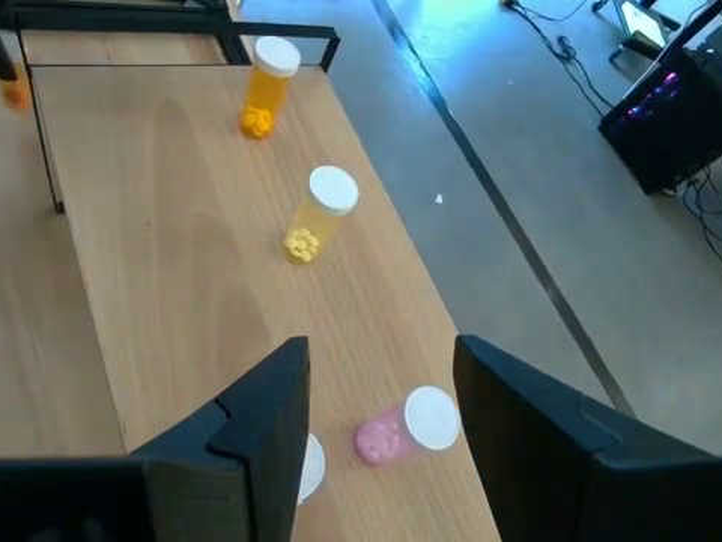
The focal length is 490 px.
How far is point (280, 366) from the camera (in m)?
0.09
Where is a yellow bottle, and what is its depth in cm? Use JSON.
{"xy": [276, 51], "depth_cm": 27.7}
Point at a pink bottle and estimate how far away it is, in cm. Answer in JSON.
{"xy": [418, 428], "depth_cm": 19.7}
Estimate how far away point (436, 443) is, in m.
0.20
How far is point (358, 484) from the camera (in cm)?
24.0
